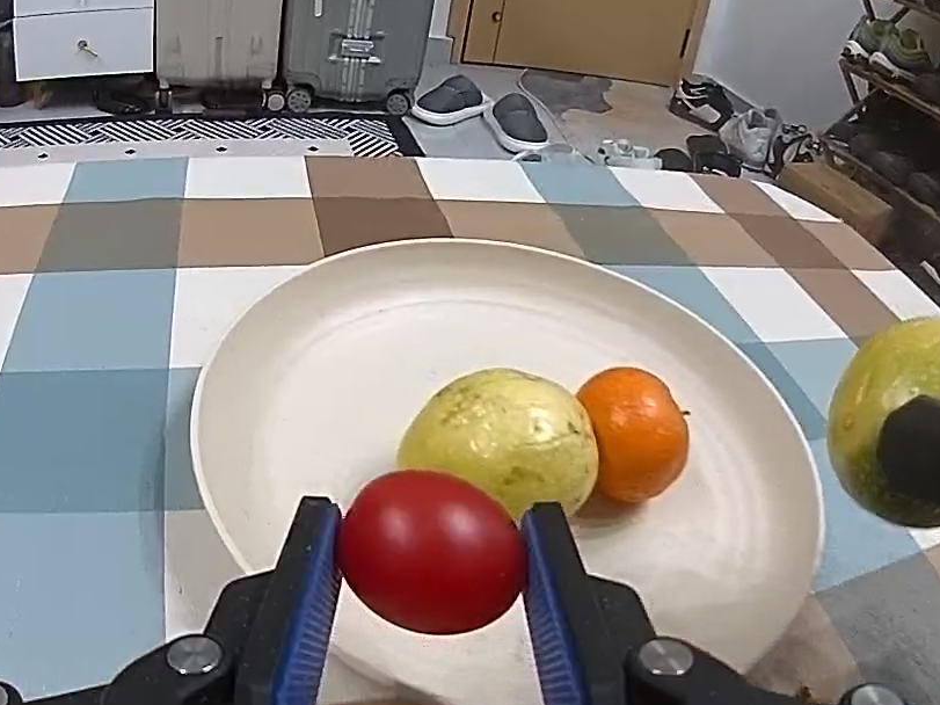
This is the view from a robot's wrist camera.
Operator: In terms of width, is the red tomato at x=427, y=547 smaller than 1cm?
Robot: no
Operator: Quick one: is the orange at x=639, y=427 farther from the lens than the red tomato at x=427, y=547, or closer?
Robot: farther
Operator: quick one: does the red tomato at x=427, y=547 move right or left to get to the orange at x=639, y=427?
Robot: right
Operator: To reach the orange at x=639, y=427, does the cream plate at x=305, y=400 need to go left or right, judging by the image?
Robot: right
